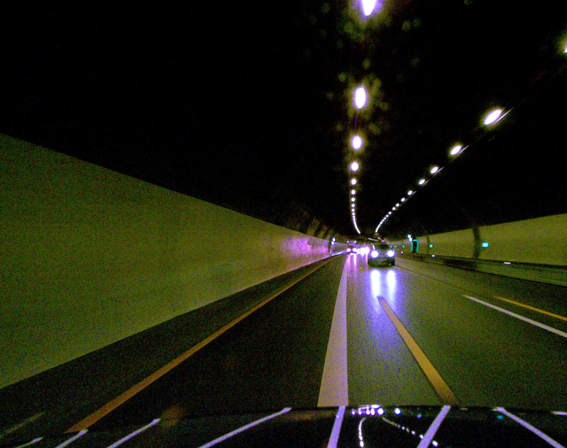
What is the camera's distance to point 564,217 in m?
14.9

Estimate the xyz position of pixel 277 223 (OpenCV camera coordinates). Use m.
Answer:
(-0.15, 0.01, 18.02)

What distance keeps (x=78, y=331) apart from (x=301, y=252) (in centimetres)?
2343

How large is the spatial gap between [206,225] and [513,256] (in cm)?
2190

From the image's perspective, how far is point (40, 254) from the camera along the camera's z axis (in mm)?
5078

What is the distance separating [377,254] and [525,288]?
15.8 meters

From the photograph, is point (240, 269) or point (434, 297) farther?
point (240, 269)

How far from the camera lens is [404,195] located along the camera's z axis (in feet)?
120

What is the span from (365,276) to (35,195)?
14178 millimetres

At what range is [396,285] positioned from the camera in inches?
463

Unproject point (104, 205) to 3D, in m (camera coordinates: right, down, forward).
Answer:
(-2.97, -0.28, 6.11)

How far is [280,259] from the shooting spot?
784 inches

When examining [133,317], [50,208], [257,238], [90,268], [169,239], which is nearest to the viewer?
[50,208]

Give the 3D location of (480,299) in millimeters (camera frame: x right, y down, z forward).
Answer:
(5648, 2123, 7798)

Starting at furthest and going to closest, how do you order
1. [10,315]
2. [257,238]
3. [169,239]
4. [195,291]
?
[257,238], [195,291], [169,239], [10,315]

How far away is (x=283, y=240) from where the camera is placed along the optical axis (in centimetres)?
2085

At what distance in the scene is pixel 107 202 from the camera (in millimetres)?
6158

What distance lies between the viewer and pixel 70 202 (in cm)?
547

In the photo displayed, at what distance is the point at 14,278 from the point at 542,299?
35.8 ft

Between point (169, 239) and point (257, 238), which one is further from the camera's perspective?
point (257, 238)

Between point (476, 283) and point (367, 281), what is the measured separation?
184 inches

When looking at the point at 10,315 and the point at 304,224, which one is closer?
the point at 10,315

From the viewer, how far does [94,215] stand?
595 cm
